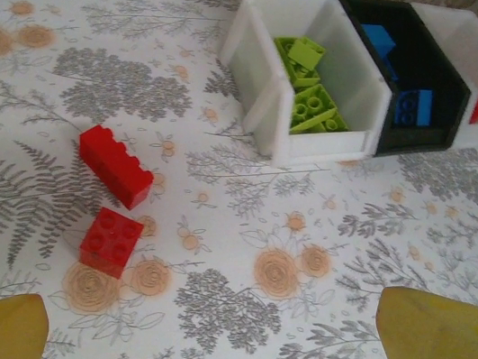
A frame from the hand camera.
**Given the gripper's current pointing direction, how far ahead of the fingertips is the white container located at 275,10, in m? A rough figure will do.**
The white container located at 275,10 is 0.34 meters ahead.

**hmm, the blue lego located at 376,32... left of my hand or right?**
Should be right.

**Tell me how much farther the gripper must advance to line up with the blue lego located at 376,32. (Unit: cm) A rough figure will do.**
36 centimeters ahead.

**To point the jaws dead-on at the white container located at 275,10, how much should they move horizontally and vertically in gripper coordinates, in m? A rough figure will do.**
Move the gripper 0.07 meters right and 0.07 meters up.

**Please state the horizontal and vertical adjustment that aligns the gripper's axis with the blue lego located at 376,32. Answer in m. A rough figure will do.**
The alignment correction needed for the blue lego located at 376,32 in the tool frame is 0.19 meters right and 0.05 meters up.

